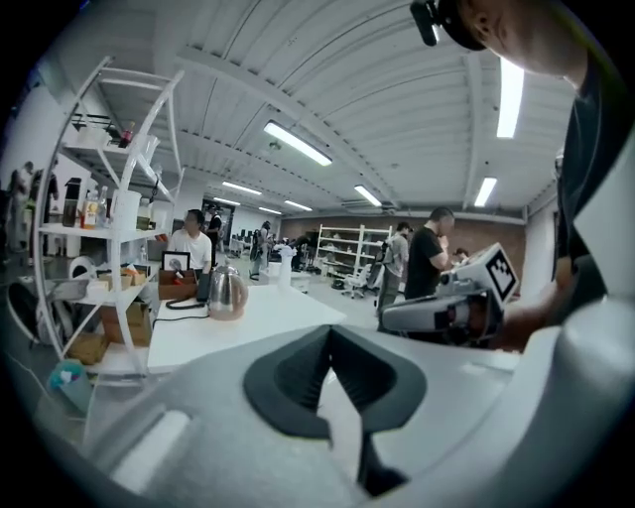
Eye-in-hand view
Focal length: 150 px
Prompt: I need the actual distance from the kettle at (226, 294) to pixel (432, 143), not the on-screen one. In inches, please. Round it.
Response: Around 116 inches.

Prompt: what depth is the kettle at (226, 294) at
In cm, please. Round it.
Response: Around 51 centimetres.

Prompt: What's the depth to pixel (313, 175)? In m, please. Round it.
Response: Around 3.63 metres.

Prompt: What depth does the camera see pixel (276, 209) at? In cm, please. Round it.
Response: Around 509 centimetres.

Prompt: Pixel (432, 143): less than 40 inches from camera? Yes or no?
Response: No.

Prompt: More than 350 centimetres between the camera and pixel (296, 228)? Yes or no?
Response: Yes.

